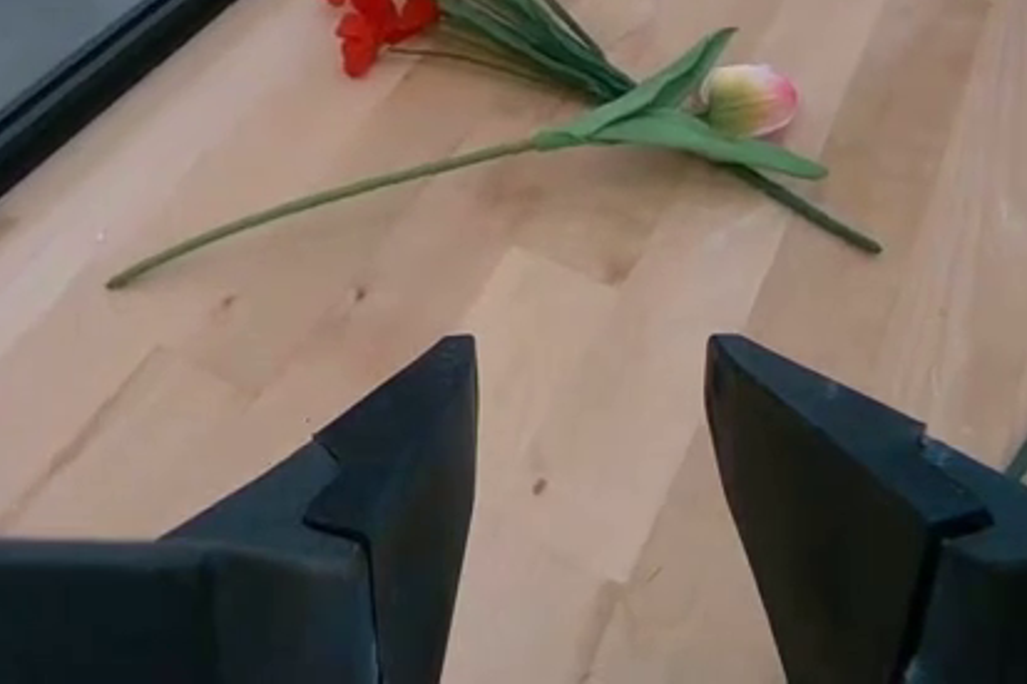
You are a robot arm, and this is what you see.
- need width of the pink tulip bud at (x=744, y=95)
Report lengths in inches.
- 1.6 inches.
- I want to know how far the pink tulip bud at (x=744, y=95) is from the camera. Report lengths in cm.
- 33.3 centimeters.
